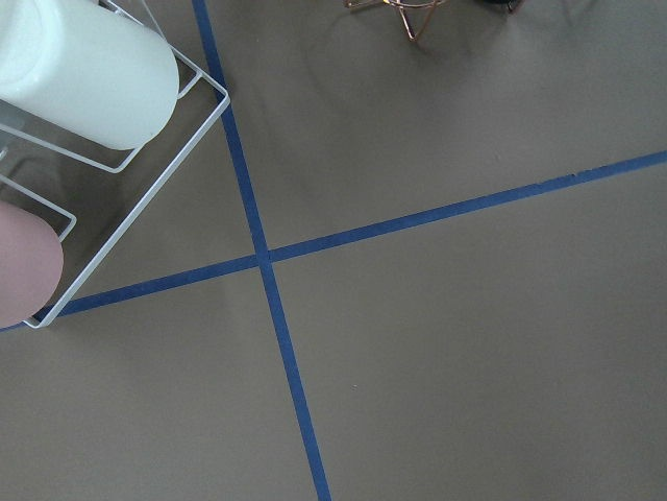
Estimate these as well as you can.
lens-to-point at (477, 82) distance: 40.2 cm
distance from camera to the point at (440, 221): 39.5 cm
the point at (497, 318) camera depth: 39.5 cm
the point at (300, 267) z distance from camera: 38.5 cm
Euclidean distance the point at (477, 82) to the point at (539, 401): 26.6 cm
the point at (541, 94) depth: 40.6 cm
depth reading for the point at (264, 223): 38.4 cm
